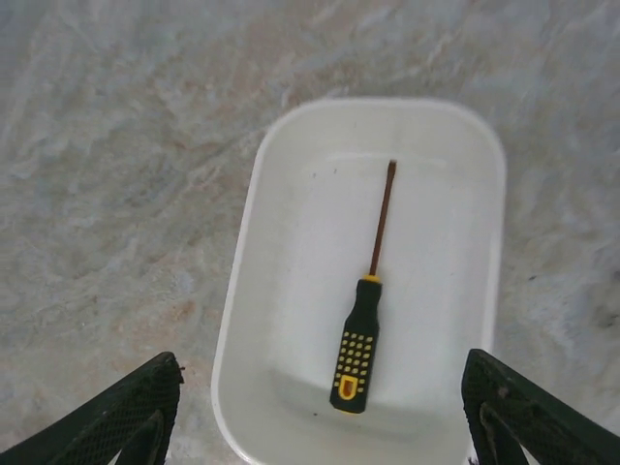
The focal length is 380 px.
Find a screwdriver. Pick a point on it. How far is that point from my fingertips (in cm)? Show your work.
Where the fingertips would meet: at (321, 371), depth ≈ 9.5 cm
Screwdriver: at (367, 294), depth ≈ 27.2 cm
Ahead = object depth − fingertip depth = 27.2 − 9.5 = 17.7 cm
Right of the fingertips ≈ 3.7 cm
Down from the fingertips ≈ 1.0 cm
Straight-line distance = √(ahead² + right² + down²) = √(17.7² + 3.7² + 1.0²) = 18.1 cm
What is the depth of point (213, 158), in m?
0.361
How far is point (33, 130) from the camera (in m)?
0.437
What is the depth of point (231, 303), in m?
0.251
